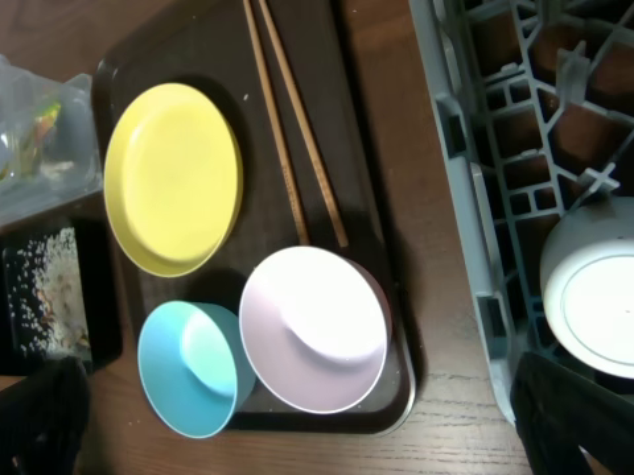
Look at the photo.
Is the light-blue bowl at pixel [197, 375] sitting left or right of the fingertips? left
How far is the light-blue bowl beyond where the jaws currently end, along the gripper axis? approximately 25.7 centimeters
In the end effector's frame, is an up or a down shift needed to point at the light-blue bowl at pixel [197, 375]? down
